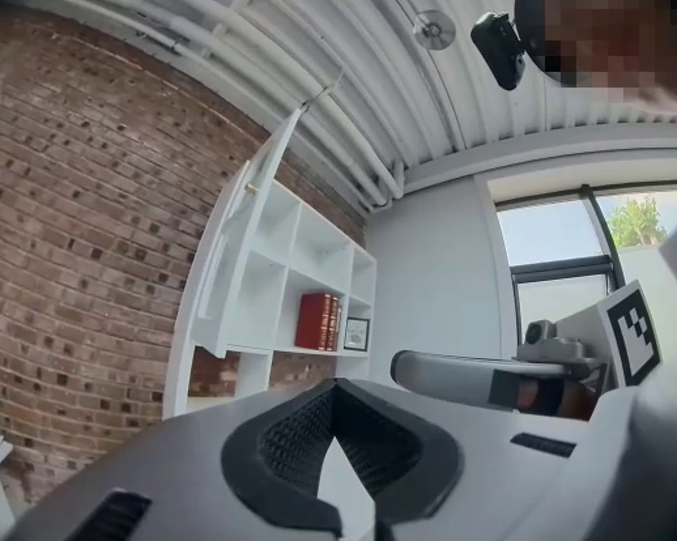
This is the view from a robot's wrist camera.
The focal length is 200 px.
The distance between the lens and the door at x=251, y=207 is 361 millimetres.
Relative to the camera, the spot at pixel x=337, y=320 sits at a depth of 964 millimetres.
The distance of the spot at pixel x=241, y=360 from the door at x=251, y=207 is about 670 millimetres.
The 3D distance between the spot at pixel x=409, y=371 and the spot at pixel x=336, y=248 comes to 1098 millimetres.
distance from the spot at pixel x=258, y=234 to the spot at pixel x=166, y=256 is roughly 419 millimetres
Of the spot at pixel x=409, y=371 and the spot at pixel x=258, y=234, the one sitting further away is the spot at pixel x=258, y=234.
